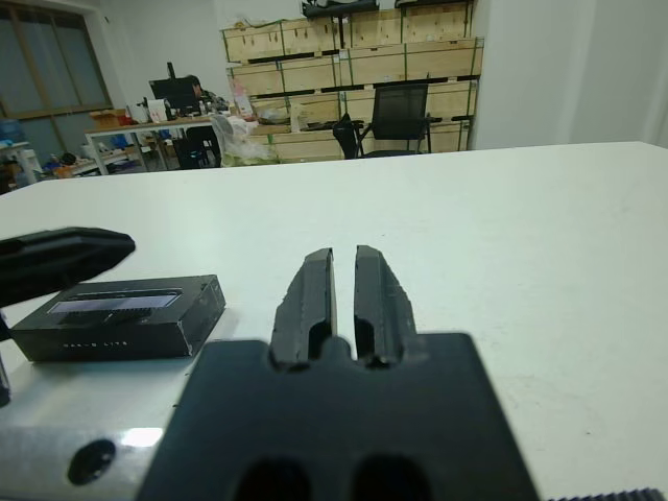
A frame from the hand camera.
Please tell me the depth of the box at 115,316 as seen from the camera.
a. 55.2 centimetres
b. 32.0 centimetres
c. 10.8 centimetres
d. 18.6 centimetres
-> d
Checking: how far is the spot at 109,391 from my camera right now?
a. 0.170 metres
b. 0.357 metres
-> a
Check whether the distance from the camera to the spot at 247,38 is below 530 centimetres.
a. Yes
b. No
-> a
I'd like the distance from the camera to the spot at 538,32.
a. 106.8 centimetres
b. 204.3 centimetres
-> b
